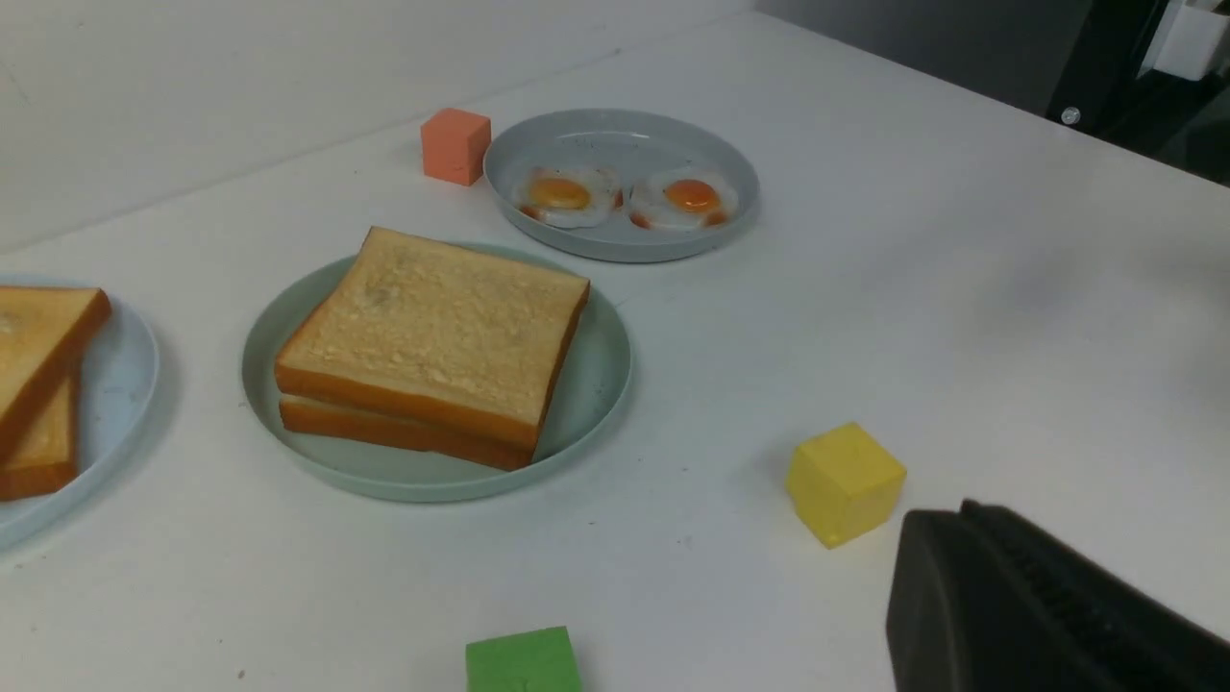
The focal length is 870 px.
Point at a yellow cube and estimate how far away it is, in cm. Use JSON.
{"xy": [848, 477], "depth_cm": 36.4}
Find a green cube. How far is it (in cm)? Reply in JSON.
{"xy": [523, 661], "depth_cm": 28.4}
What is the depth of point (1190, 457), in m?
0.442
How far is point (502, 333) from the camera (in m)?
0.404
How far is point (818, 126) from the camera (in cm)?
71.7
